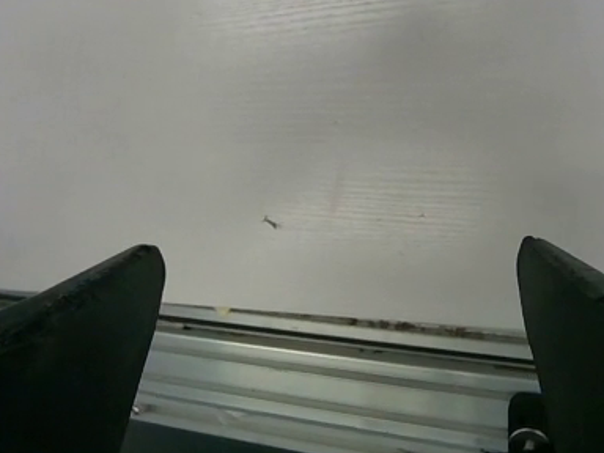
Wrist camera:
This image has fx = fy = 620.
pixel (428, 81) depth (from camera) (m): 0.387
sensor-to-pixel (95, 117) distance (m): 0.506
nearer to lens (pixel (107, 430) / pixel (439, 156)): pixel (107, 430)
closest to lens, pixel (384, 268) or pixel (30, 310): pixel (30, 310)
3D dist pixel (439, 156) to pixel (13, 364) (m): 0.338
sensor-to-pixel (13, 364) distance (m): 0.092
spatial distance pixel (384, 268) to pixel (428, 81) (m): 0.134
